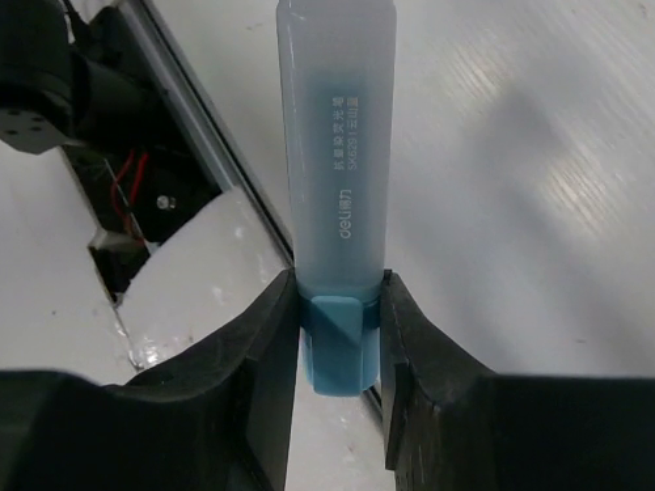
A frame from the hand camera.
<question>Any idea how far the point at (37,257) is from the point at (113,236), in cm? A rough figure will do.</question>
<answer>9</answer>
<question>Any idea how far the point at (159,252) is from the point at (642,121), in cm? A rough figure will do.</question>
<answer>32</answer>
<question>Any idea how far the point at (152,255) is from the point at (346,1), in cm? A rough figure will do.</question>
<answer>33</answer>
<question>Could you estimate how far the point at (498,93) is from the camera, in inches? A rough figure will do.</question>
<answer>11</answer>
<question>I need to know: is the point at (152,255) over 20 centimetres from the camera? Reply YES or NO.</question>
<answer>YES</answer>
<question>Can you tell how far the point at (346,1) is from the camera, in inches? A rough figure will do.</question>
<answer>4</answer>
